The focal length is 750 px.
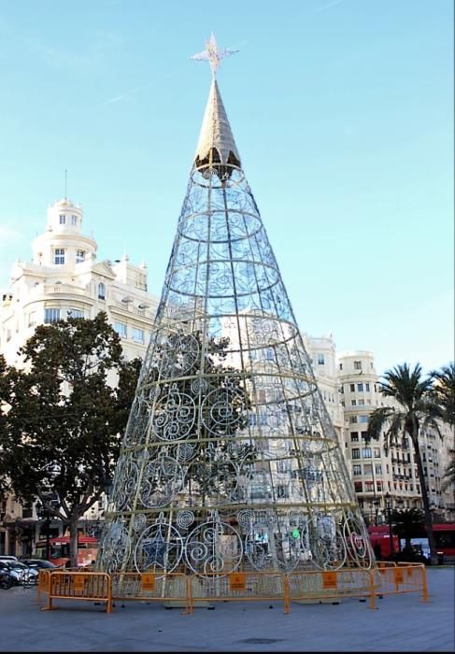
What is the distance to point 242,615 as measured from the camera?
15.1 meters

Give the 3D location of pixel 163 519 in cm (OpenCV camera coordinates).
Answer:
(-152, 455, 1756)

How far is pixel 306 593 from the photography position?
16.3m

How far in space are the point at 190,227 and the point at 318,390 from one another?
578cm

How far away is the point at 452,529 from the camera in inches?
1794

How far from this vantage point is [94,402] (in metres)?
31.3

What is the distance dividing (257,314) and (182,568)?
668cm

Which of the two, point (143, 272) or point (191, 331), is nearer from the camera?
point (191, 331)

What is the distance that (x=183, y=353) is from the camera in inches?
763

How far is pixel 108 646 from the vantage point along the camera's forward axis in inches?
461

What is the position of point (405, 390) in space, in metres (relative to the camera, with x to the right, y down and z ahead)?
(9.25, 3.32, 38.62)

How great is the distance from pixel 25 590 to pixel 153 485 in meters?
12.9

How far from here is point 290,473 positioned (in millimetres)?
19188

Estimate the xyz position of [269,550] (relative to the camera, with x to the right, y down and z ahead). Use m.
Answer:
(0.98, 5.21, 17.34)

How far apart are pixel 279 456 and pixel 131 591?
5440 millimetres

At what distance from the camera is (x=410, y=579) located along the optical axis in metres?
17.8

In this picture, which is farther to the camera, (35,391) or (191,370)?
(35,391)

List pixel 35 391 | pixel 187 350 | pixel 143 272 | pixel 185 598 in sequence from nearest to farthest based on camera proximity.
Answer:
1. pixel 185 598
2. pixel 187 350
3. pixel 35 391
4. pixel 143 272

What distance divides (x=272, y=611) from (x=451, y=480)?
129 feet

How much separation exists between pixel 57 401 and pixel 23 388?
1.52 metres

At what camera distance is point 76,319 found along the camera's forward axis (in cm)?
3341

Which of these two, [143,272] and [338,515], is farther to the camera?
[143,272]

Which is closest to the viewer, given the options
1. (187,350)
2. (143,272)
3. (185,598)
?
(185,598)
